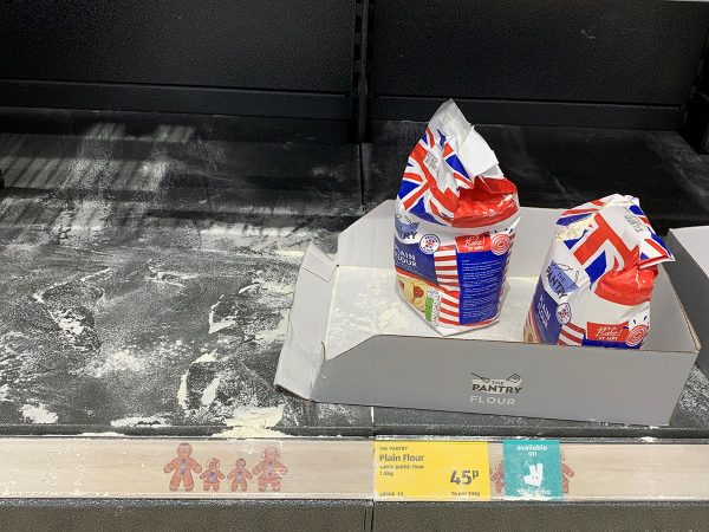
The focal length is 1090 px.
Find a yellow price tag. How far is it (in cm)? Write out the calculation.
Pixel: (431, 469)
Edge pixels: (375, 468), (489, 472)
Apparent size = √((489 - 375)² + (472 - 468)²) = 114 px
Real size ≈ 8.6 cm
Depth = focal length × real size / apparent size = 1090 × 8.6 / 114 = 82.2 cm
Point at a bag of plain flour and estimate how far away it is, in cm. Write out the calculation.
Pixel: (453, 227)
Edge pixels: (450, 99), (455, 331)
Apparent size = √((455 - 450)² + (331 - 99)²) = 232 px
Real size ≈ 18.1 cm
Depth = focal length × real size / apparent size = 1090 × 18.1 / 232 = 85.0 cm
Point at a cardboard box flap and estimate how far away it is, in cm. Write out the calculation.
Pixel: (306, 324)
Edge pixels: (294, 393), (319, 250)
Apparent size = √((319 - 294)² + (393 - 250)²) = 145 px
Real size ≈ 11.8 cm
Depth = focal length × real size / apparent size = 1090 × 11.8 / 145 = 88.7 cm
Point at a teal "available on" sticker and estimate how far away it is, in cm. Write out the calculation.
Pixel: (532, 468)
Edge pixels: (516, 440), (547, 498)
Apparent size = √((547 - 516)² + (498 - 440)²) = 66 px
Real size ≈ 5.0 cm
Depth = focal length × real size / apparent size = 1090 × 5.0 / 66 = 82.6 cm
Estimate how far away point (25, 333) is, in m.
0.900
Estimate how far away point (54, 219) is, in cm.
104.6
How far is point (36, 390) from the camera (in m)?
0.847
